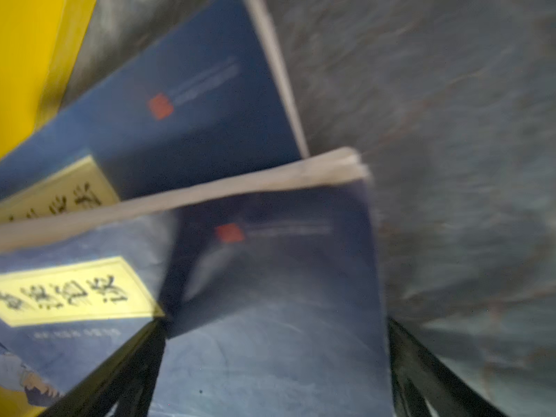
how far past point [329, 39] is point [163, 338], depth-wise
No need to be exact.
3 cm
Which is at a greater distance from the camera, point [419, 316] or point [452, 62]?
Point [419, 316]
What's the depth to point [318, 115]? No need to be exact.
8 cm
From where this photo was taken, how far away is point [485, 207]? No need to be exact.
7 cm
How far into the scene is point [158, 397], counting from the camera? No need to be exact.
13 cm
Now find how far point [329, 39] is from point [318, 115]. No need to be exact.
2 cm
